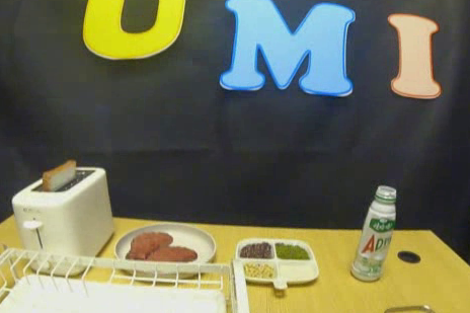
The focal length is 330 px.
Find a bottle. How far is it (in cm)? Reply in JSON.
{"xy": [381, 216], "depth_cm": 55.3}
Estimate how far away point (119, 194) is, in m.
0.823
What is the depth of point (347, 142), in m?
0.867
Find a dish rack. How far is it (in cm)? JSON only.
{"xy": [48, 307], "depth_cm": 41.3}
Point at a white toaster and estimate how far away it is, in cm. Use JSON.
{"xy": [66, 214], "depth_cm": 47.1}
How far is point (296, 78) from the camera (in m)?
0.796
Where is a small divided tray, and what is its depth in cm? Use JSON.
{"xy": [272, 269], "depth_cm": 59.5}
